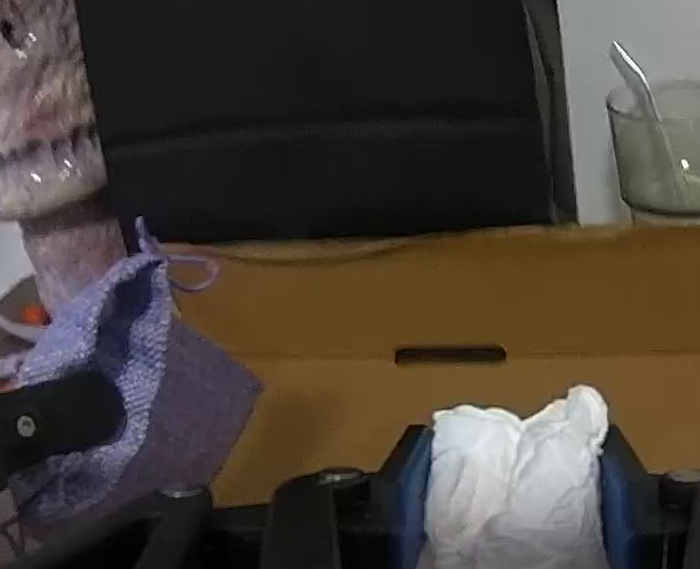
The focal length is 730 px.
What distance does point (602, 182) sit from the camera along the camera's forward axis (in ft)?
1.35

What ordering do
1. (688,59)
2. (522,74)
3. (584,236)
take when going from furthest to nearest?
1. (688,59)
2. (584,236)
3. (522,74)

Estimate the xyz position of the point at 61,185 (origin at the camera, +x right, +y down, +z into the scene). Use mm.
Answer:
(-184, -59, 430)

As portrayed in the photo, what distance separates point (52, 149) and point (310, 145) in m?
0.18

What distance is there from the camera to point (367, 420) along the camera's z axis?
0.34m

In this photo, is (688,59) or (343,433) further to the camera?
(688,59)

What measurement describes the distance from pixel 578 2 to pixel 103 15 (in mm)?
264

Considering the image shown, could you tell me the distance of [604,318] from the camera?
1.077 feet

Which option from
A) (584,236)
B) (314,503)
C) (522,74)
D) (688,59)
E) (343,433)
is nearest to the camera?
(314,503)

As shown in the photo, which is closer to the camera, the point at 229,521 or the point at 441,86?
the point at 229,521

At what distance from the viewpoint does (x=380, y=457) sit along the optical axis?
12.57 inches

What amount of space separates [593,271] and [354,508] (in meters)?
0.25

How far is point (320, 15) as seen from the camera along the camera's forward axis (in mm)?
321

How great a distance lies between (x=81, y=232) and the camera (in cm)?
46.5

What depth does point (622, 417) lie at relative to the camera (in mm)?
300

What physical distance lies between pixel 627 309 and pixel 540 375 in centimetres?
5.3

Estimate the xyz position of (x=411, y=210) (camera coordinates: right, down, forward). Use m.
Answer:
(0.029, -0.035, 0.346)

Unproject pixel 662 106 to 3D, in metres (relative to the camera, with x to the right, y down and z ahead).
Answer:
(0.174, -0.102, 0.376)

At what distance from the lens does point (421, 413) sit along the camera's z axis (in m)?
0.34

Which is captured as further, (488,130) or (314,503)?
(488,130)

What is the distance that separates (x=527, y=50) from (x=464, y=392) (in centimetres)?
16.3

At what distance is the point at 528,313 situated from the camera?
34.0cm

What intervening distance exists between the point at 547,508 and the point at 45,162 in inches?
15.91
